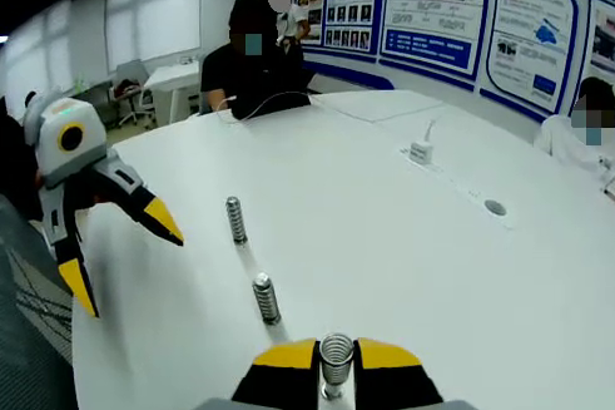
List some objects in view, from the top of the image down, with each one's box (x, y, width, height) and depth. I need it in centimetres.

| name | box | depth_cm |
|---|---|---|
| gray mesh chair | [114, 59, 40, 68] | 249.7 |
| white desk | [144, 61, 55, 63] | 147.5 |
| white power adapter | [408, 120, 28, 46] | 45.1 |

